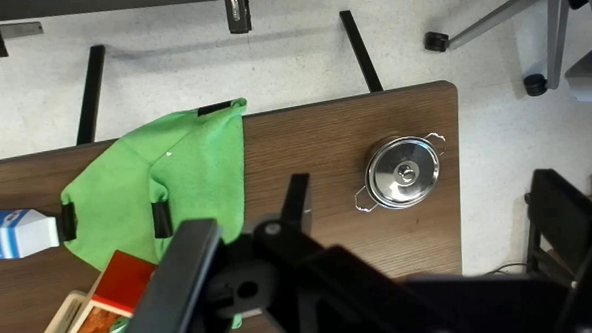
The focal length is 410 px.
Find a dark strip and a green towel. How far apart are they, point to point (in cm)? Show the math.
Dark strip: at (161, 207), depth ≈ 47.9 cm
Green towel: at (173, 162), depth ≈ 47.2 cm
Gap across the image ≈ 5.5 cm
Depth gap = 47.9 - 47.2 = 0.7 cm
Straight-line distance = sqrt(gap across the image^2 + depth gap^2) = sqrt(5.5^2 + 0.7^2) = 5.5 cm
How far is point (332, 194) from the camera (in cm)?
53.4
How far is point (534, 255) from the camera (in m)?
1.475
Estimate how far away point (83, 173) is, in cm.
45.8
